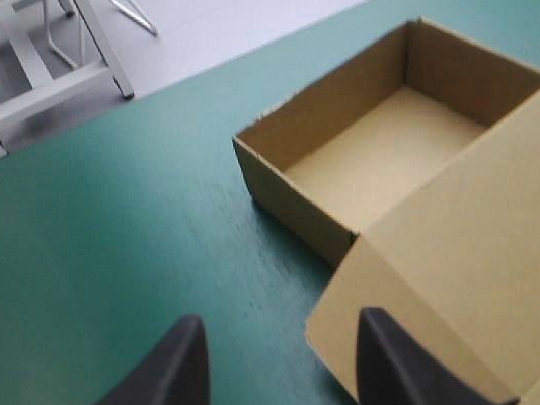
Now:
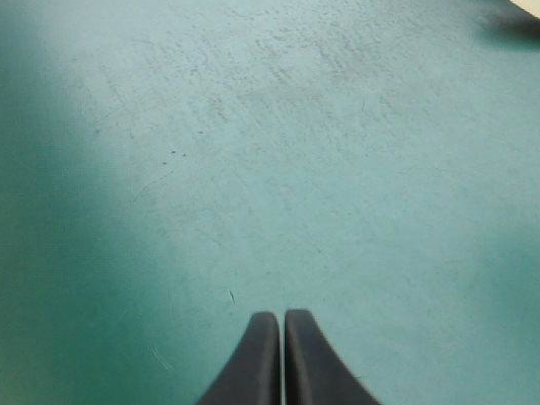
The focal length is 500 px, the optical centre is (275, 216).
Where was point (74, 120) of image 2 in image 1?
[170, 276]
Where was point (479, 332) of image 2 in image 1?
out of view
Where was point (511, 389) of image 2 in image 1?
out of view
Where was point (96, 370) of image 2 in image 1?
out of view
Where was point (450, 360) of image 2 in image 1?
out of view
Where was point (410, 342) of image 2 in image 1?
out of view
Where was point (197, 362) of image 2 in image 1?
out of view
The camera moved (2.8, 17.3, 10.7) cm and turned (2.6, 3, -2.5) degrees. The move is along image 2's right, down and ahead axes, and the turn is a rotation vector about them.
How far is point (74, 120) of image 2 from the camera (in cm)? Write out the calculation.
In image 1: (170, 276)
Lens distortion: small
With the camera's turn undone = (170, 276) rotated by (-2.6, -3, 2.5) degrees = (138, 295)
Disparity in y = 295 − 120 = 175 px
Pixels from centre = 295 − 216 = 79 px
Depth = (focal length × move down − pixels from centre × move ahead) / disparity = (500 × 17.3 − 79 × 10.7) / 175 = (8650 − 845.3) / 175 = 7804.7 / 175 = 44.6 cm
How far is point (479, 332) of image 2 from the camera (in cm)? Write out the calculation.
In image 1: out of view, so can't triangulate
Depth by eye ≈ 27.8 cm
